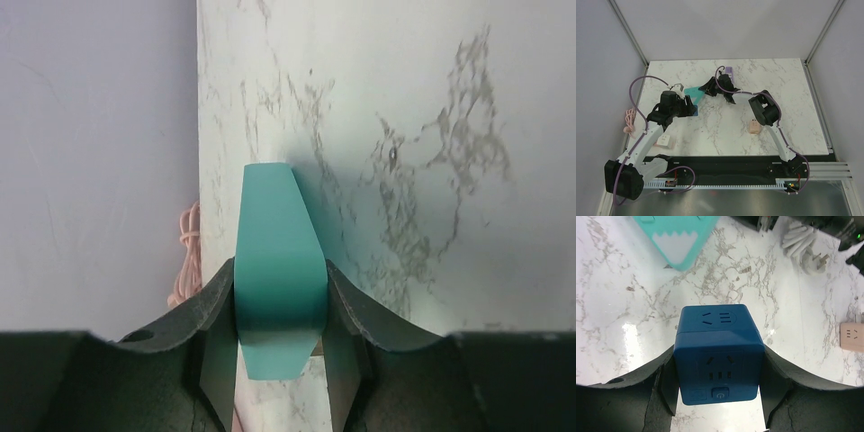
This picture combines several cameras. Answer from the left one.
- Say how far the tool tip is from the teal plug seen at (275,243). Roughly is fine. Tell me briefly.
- Measured at the fingertips, my distance to the teal plug seen at (275,243) is 1 in.
